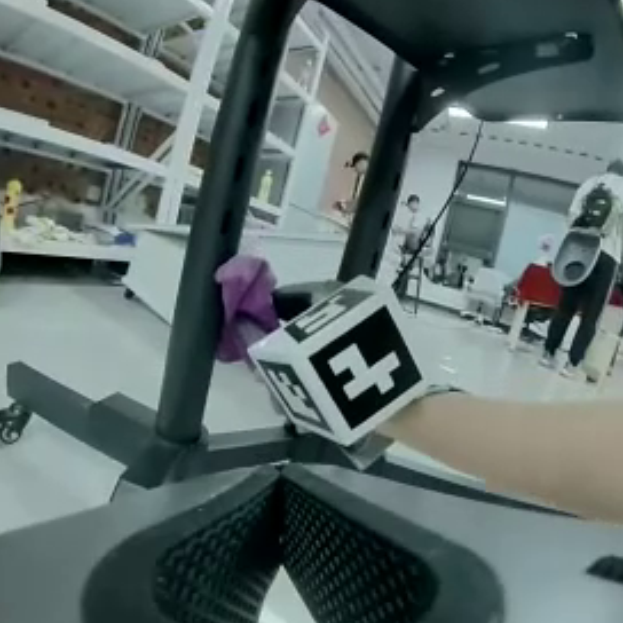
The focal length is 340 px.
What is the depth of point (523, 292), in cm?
265.3
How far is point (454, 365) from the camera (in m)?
1.67
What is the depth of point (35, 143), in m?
1.46
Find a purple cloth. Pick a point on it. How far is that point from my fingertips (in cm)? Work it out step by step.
Where the fingertips would meet: pixel (297, 458), depth ≈ 11.0 cm
Purple cloth: pixel (248, 282), depth ≈ 31.7 cm
Forward = object depth - fingertip depth = 31.7 - 11.0 = 20.7 cm
Right of the fingertips ≈ -3.1 cm
Down from the fingertips ≈ -6.9 cm
Straight-line distance = √(forward² + right² + down²) = √(20.7² + (-3.1)² + (-6.9)²) = 22.0 cm
